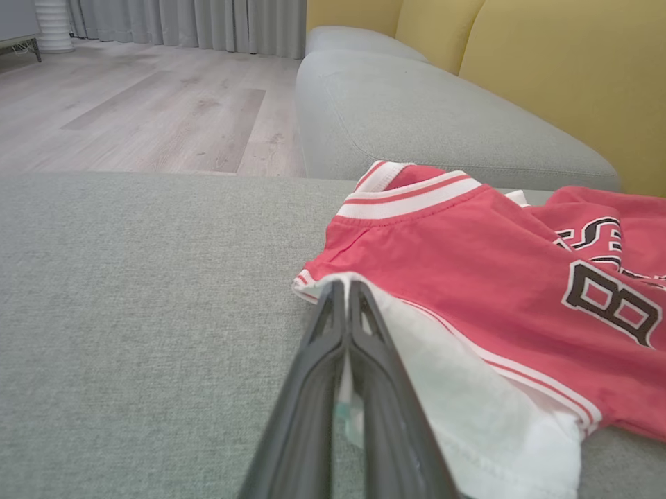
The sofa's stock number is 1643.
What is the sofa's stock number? It's 1643.
Identify the one closer to the camera: the wooden floor at pixel (74, 104) or the yellow backrest at pixel (630, 84). The yellow backrest.
Depth to pixel (48, 414), please. A rough figure will do. The camera is 14 centimetres from pixel (48, 414).
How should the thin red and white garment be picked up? Pinch a fold of the fabric gently and lift it slowly so it doesn't snag or stretch.
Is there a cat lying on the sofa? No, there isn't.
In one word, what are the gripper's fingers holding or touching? Jersey
What's the distance to pixel (255, 155) from the camera position? A rough figure will do. The camera is 132 centimetres from pixel (255, 155).
